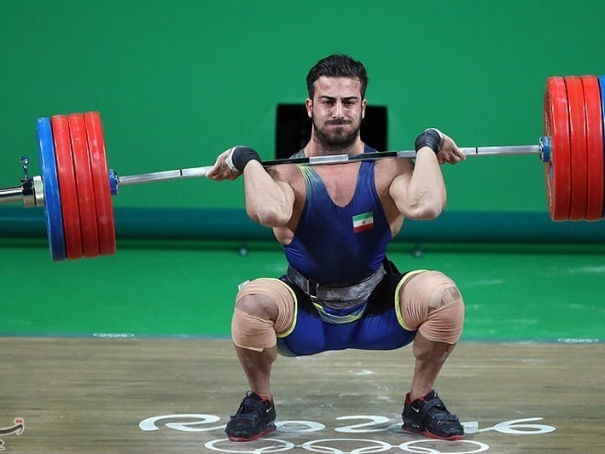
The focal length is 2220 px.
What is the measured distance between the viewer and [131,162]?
15.6m

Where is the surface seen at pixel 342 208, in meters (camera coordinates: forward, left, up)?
(7.53, -0.14, 0.06)

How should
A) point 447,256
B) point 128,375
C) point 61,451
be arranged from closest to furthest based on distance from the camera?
1. point 61,451
2. point 128,375
3. point 447,256

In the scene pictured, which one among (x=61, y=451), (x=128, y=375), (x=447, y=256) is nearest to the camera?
(x=61, y=451)

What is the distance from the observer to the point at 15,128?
15.6 meters

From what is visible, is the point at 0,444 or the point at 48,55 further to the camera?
the point at 48,55

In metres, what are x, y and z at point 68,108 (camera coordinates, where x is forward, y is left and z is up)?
(15.61, 1.64, 0.83)

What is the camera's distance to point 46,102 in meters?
15.6

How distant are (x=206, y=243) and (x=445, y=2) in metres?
2.37

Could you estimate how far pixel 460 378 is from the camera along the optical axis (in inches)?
346

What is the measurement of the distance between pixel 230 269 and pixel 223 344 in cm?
442

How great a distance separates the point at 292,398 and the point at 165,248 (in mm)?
7385

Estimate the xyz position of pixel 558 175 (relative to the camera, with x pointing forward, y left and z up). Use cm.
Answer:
(748, -86, 17)

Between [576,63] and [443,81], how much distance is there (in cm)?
93

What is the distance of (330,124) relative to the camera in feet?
24.6

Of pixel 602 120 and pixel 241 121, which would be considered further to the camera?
pixel 241 121

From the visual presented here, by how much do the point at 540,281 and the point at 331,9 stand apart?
9.59 feet

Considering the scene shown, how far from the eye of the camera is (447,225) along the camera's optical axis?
1478 cm

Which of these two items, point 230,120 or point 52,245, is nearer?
point 52,245

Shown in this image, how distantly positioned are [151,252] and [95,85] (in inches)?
49.5

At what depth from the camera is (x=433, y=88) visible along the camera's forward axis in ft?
50.9

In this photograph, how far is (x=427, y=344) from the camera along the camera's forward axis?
290 inches

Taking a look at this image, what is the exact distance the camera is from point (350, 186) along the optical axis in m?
7.57
